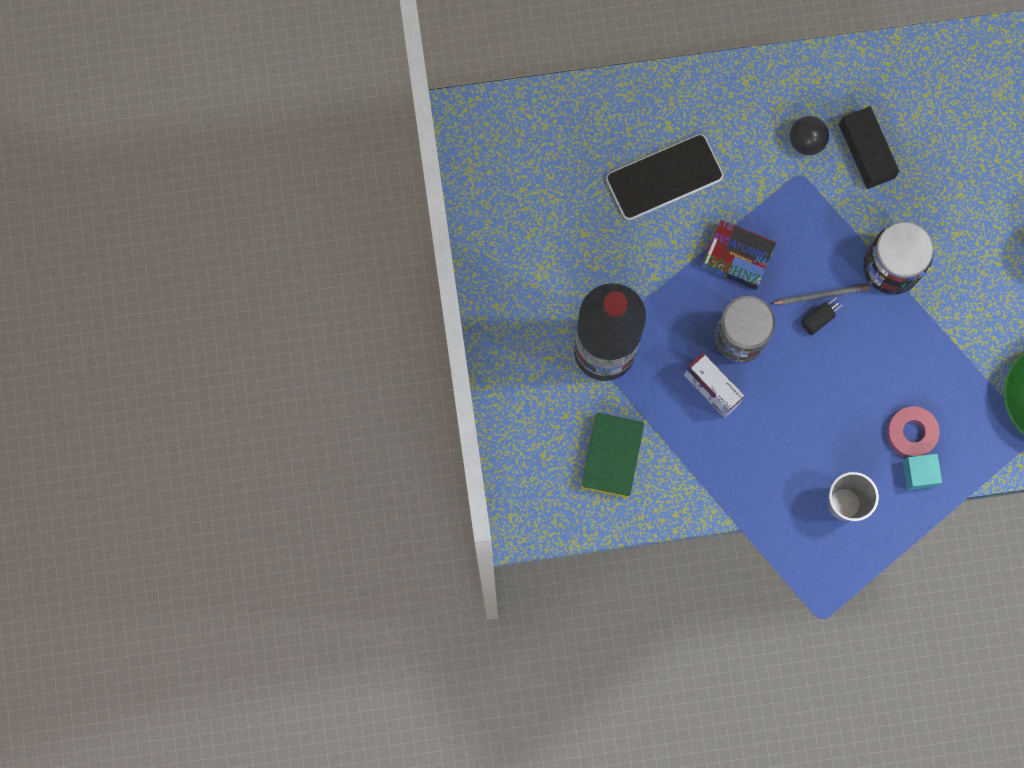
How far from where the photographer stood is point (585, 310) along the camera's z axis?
2742 millimetres

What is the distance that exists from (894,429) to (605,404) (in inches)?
15.99

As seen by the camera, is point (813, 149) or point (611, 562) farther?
point (611, 562)

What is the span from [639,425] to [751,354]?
18.5 centimetres

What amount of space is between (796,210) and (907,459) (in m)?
0.394

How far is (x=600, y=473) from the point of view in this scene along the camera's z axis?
9.607 feet

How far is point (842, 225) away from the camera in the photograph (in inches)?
118.77

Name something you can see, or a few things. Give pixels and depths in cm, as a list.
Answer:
- can (744, 329): 287.7 cm
- charger (819, 317): 296.2 cm

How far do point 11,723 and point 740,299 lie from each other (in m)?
1.681

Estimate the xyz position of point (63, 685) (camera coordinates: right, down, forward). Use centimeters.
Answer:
(-81.1, 54.5, 380.0)

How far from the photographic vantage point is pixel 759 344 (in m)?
2.875

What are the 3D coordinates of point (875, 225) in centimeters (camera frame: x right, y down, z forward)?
(52.2, -22.8, 301.9)

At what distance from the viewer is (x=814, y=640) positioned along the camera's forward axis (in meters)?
3.816

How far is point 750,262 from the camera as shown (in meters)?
2.978

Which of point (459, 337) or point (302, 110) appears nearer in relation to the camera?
point (459, 337)

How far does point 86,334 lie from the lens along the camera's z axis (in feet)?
12.851

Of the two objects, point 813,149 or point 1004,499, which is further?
point 1004,499

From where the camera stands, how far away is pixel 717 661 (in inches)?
149.95
